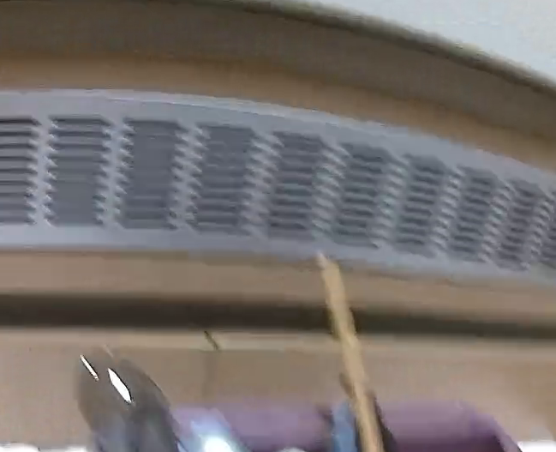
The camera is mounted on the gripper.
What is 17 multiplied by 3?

51

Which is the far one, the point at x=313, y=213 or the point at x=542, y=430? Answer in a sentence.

Of the point at x=313, y=213 and the point at x=542, y=430, the one farther from the camera is the point at x=542, y=430.

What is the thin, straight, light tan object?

It looks like a wooden stick, possibly a chopstick.

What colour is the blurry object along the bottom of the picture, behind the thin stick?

Purple

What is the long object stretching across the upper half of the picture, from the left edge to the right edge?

It is a vent grille with many slats.

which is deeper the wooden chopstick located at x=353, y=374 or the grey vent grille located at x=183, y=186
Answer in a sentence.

In this photo, of the wooden chopstick located at x=353, y=374 and the grey vent grille located at x=183, y=186, the more distant one is the grey vent grille.

